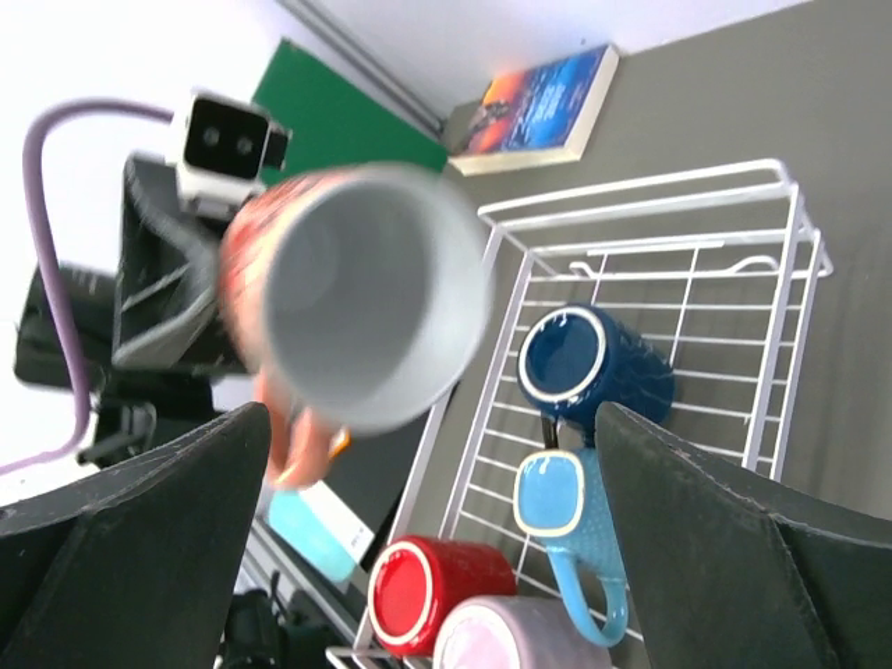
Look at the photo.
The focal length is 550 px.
If the robot picked up the teal mug at (562, 509) and carried it to the rack at (707, 258), would that object end up farther from the camera or closer to it than where it started?
A. farther
B. closer
A

Given the teal mug at (562, 509), is the dark blue cup at (580, 358) down or up from it in the picture?
A. down
B. up
B

Should the teal mug at (562, 509) go left or right, in this view, to end up in line with the gripper?
A. right
B. left
B

Looking at the frame, which way is the rack at (707, 258) from the teal mug at (562, 509), up or down?
A. down
B. up
B

